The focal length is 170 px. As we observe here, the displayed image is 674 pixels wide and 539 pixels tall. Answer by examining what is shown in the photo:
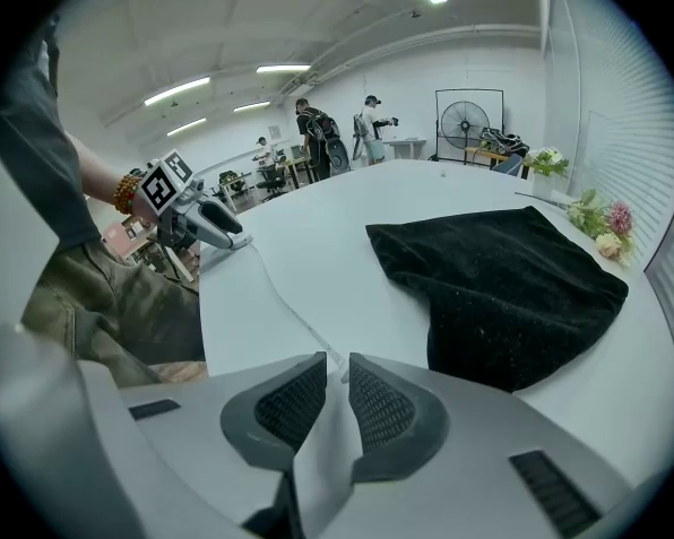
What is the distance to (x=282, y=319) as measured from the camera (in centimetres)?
16.2

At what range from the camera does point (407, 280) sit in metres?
0.155

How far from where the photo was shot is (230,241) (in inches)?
11.08

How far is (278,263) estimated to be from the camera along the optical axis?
0.240 meters

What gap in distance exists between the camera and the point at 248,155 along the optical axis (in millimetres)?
4984

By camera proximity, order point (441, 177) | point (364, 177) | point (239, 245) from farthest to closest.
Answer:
point (364, 177) → point (441, 177) → point (239, 245)

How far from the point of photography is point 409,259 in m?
0.170

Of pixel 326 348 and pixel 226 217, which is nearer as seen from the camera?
pixel 326 348

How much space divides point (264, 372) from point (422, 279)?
0.140m

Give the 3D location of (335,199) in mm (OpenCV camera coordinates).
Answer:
(-4, -180, 422)

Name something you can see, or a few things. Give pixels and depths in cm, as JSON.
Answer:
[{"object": "thin white tape", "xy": [275, 287], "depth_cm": 20.2}]

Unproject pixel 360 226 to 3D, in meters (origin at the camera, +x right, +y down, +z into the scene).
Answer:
(0.039, -0.072, 0.281)

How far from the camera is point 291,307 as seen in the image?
172 millimetres

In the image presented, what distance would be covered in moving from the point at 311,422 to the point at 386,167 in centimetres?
83.7

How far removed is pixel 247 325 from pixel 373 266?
155 millimetres

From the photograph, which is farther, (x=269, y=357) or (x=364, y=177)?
(x=364, y=177)

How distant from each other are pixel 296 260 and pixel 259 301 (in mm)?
78

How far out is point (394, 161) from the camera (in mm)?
815
